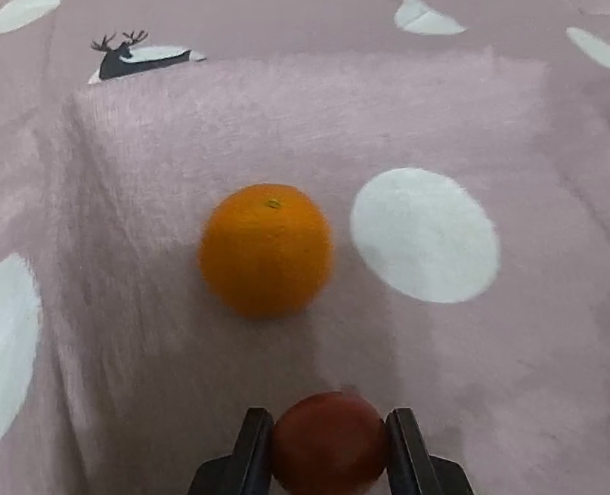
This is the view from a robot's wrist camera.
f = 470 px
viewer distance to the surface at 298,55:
22 centimetres
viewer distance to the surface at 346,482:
10 centimetres
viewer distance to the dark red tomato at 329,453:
10 centimetres
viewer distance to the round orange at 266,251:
15 centimetres
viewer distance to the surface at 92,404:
12 centimetres
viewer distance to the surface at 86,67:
25 centimetres
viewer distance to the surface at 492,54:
25 centimetres
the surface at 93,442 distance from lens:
12 centimetres
